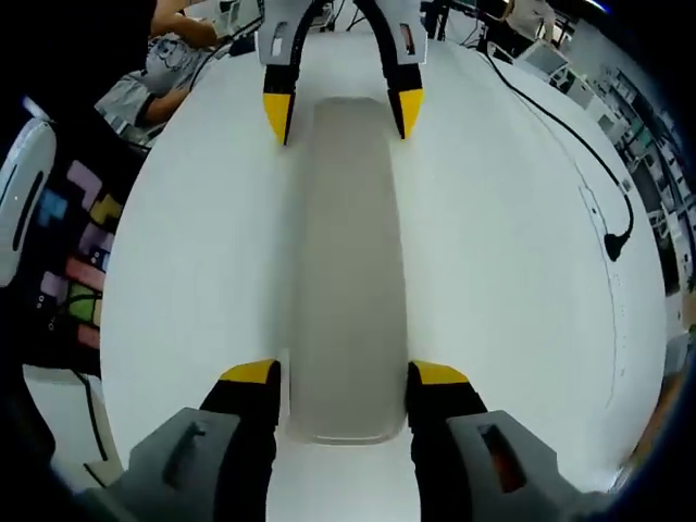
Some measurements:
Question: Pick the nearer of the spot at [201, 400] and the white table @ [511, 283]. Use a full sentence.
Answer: Of the spot at [201, 400] and the white table @ [511, 283], nearest the camera position is the spot at [201, 400].

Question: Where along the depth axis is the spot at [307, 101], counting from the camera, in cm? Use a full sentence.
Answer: The spot at [307, 101] is at a depth of 19.7 centimetres.

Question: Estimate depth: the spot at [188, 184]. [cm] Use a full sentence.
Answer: From where the picture was taken, the spot at [188, 184] is about 16.5 centimetres away.

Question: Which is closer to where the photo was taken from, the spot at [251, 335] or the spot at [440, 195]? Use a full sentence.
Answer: Comparing the spot at [251, 335] with the spot at [440, 195], the nearer to the camera is the spot at [251, 335].

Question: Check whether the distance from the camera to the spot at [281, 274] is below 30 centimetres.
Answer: Yes.

